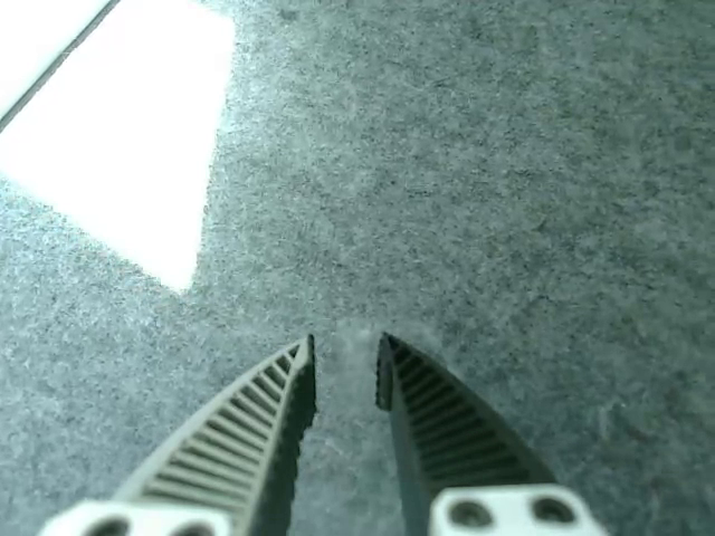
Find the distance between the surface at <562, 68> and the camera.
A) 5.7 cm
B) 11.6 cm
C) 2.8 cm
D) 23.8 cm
D)
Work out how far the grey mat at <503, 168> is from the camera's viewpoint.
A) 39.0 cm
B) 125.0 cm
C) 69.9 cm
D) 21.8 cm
D)
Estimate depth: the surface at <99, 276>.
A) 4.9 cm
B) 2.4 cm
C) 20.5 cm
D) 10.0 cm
C)
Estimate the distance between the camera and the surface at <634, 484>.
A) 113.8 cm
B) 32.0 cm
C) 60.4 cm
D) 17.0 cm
D)
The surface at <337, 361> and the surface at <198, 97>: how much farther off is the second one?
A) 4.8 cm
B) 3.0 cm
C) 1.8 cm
A)
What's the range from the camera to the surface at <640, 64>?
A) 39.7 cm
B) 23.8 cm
B)
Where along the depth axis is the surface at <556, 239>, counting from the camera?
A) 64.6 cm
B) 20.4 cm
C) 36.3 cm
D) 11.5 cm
B)
